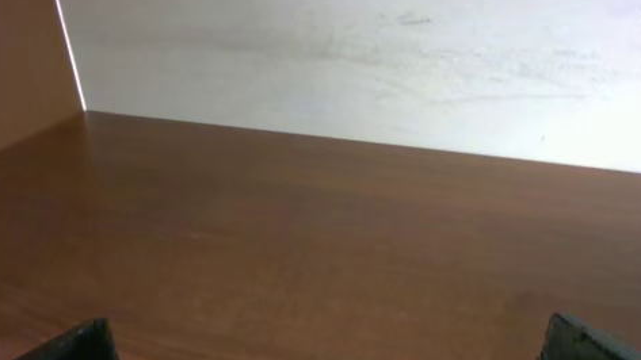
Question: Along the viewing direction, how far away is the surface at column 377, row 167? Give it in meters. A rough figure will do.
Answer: Roughly 0.57 m.

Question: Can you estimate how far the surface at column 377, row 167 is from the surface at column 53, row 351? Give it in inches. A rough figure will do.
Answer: Roughly 20 in.

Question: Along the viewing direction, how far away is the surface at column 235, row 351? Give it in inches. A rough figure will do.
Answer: Roughly 12 in.

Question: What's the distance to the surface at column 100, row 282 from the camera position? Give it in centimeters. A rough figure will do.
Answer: Roughly 37 cm.

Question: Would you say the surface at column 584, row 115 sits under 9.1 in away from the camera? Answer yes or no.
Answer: No.

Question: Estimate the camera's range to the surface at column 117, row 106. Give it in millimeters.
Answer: Roughly 728 mm.

